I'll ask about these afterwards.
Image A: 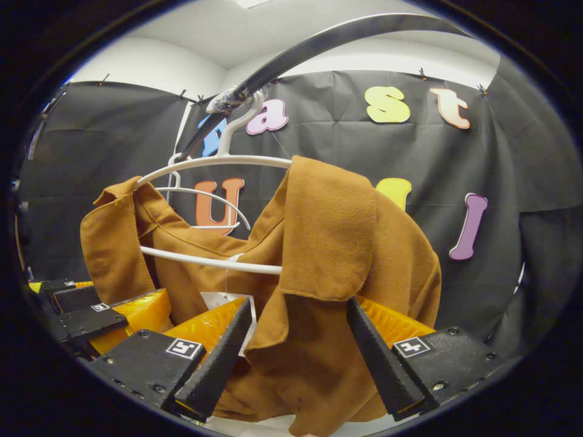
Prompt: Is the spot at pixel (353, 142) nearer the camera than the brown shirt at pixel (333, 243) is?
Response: nope

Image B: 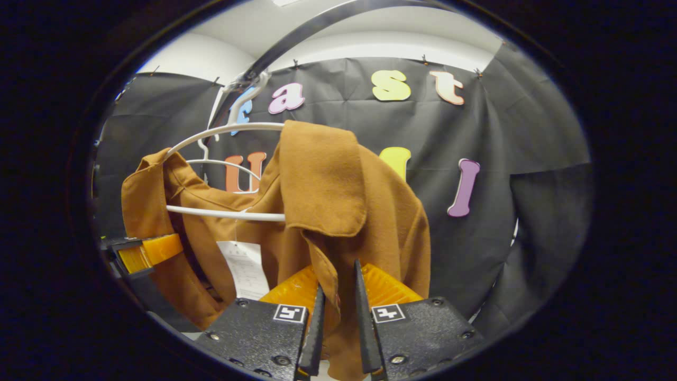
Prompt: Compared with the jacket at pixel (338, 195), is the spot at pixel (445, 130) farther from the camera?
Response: yep

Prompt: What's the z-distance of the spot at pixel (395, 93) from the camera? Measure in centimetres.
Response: about 68.2cm

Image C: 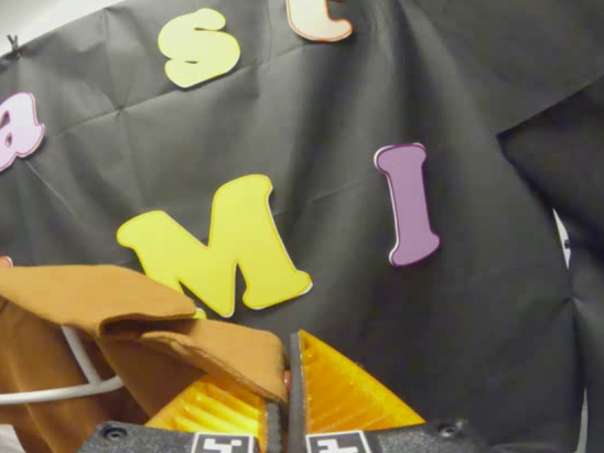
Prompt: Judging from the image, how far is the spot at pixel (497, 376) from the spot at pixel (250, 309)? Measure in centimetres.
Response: about 67.5cm

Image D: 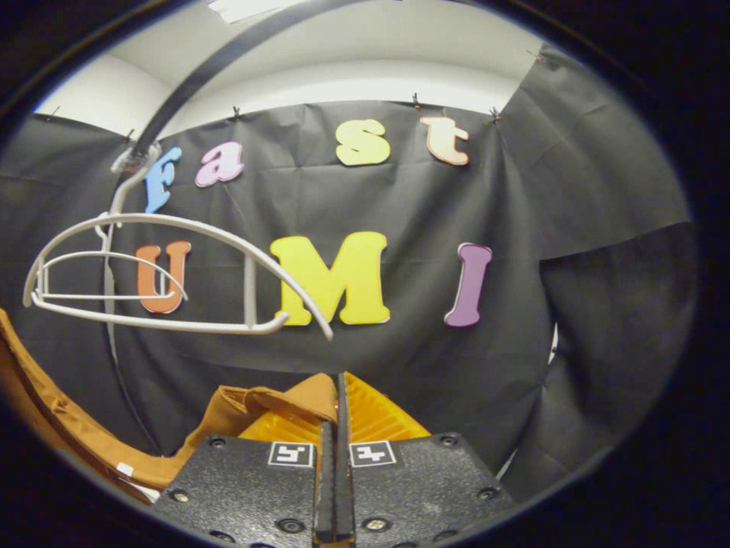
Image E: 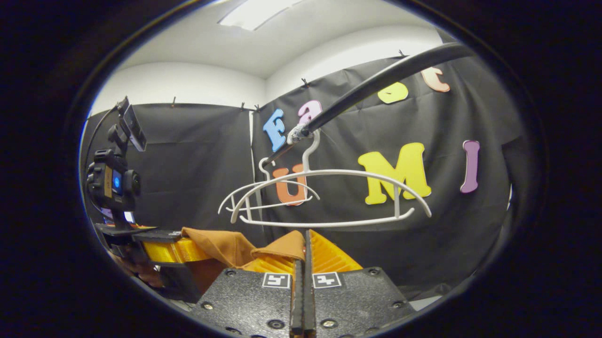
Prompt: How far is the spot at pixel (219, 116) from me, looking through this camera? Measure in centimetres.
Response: about 111.4cm

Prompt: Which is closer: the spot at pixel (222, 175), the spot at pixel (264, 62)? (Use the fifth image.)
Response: the spot at pixel (222, 175)

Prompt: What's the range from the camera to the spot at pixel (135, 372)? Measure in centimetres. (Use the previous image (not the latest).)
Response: about 57.9cm

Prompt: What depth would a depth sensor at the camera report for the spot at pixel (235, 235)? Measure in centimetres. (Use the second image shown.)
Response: about 15.1cm

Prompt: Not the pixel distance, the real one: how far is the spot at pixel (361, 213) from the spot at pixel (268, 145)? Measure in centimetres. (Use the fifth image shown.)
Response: about 87.2cm

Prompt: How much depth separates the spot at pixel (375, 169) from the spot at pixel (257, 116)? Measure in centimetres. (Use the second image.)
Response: about 64.5cm

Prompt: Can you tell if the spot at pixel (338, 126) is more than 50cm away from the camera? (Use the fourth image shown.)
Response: yep

